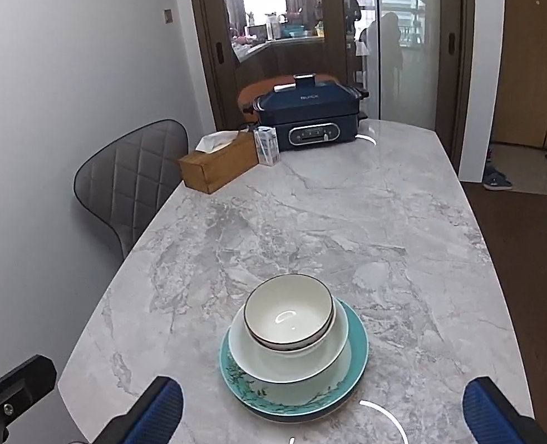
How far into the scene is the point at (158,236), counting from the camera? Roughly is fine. Roughly 81 centimeters.
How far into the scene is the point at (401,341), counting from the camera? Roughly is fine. Roughly 46 centimeters.
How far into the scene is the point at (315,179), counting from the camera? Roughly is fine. Roughly 90 centimeters.
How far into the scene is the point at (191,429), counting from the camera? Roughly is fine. Roughly 41 centimeters.
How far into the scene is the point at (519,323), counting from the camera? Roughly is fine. Roughly 119 centimeters.
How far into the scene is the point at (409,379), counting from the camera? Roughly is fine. Roughly 41 centimeters.
